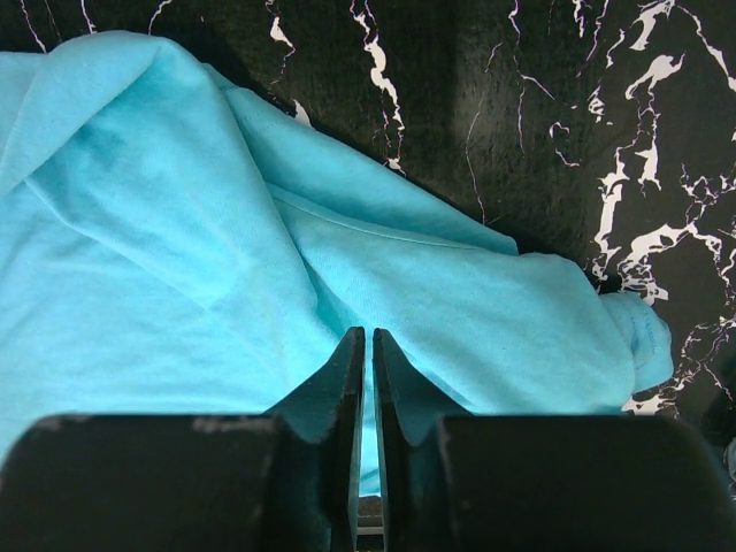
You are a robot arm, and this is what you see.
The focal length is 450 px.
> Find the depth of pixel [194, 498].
32 millimetres, roughly.
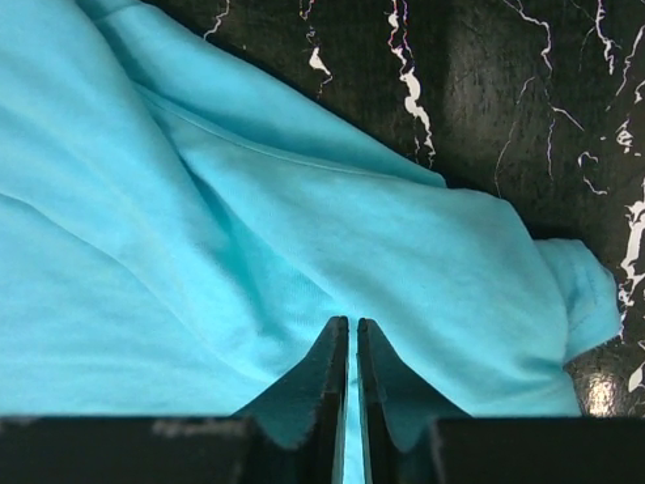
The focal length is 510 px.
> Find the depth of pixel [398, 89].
218 millimetres, roughly.
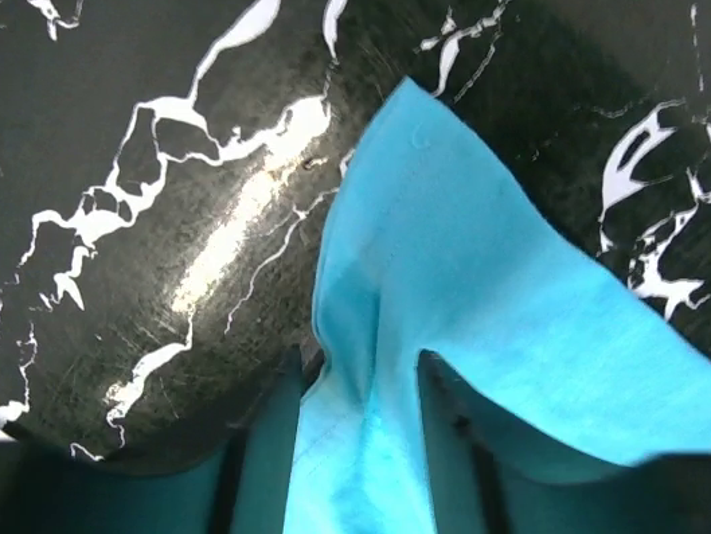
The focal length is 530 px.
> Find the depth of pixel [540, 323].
151 millimetres, roughly.
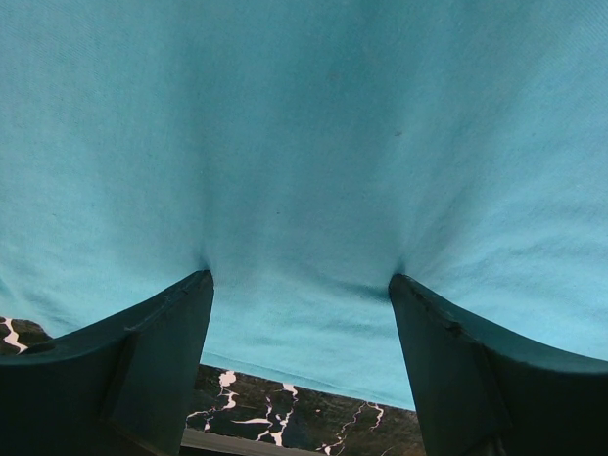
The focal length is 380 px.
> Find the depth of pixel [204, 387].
203 millimetres, roughly.
